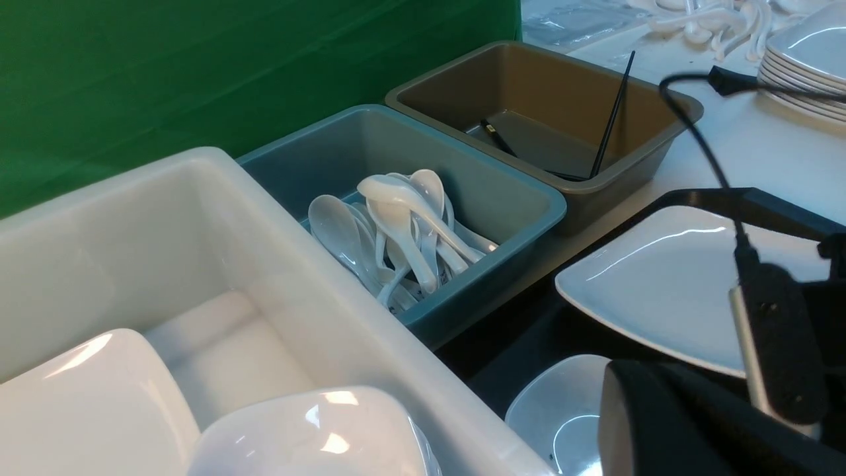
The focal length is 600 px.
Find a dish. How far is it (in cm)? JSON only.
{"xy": [339, 432], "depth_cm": 33.0}
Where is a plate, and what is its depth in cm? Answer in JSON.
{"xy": [650, 285], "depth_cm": 57.1}
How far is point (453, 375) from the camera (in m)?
0.339
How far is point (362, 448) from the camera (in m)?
0.323
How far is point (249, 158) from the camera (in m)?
0.643
